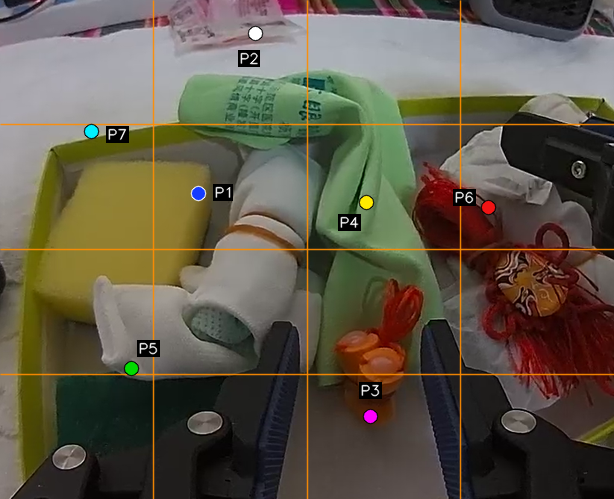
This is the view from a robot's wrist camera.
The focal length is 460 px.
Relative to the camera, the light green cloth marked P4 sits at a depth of 0.142 metres.
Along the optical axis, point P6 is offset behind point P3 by 0.024 metres.
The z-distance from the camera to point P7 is 0.215 metres.
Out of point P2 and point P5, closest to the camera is point P5.
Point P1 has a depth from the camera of 0.153 metres.
